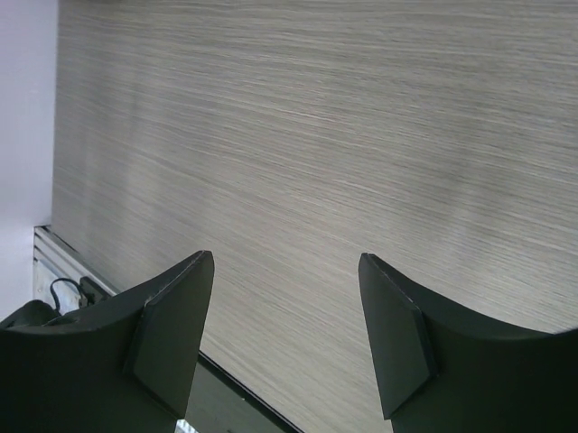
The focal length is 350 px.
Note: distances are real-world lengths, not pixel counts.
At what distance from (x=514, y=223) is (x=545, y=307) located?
64mm

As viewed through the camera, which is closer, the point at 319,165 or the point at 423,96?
the point at 423,96

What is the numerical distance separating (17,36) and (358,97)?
633mm

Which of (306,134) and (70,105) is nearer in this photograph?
(306,134)

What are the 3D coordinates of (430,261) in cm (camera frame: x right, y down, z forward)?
(11.6, 3.7, 29.3)

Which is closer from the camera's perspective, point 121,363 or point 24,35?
point 121,363

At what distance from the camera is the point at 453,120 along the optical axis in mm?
270

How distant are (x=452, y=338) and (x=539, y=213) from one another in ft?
0.770

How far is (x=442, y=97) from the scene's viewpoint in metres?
0.274

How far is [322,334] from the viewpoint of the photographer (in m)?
0.362

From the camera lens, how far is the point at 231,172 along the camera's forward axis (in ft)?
1.338

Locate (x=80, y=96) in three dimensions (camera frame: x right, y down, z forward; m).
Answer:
(-0.346, -0.199, 0.578)

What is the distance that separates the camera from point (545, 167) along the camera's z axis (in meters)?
0.242

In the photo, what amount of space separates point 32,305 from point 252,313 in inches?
13.59

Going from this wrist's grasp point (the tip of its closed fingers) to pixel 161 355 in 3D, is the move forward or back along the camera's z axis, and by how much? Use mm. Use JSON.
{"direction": "back", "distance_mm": 58}

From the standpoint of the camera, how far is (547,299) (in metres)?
0.250

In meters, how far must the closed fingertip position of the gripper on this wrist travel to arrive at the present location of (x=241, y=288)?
0.285

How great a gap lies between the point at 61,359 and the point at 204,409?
0.504 m

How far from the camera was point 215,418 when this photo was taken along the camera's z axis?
1.555 ft

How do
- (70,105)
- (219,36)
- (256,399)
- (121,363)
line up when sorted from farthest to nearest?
(70,105) > (256,399) > (219,36) > (121,363)

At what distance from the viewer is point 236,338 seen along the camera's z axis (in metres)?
0.436

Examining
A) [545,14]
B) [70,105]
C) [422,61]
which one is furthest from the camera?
[70,105]

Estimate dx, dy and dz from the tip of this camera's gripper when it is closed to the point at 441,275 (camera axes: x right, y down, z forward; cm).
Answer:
(12.7, 3.1, 14.0)

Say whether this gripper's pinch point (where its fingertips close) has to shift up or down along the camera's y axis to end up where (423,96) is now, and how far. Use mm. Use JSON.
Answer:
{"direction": "up", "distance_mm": 114}

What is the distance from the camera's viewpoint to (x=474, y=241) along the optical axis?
272 mm

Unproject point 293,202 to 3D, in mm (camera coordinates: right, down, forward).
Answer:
(3, -14, 364)

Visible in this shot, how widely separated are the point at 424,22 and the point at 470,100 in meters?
0.073
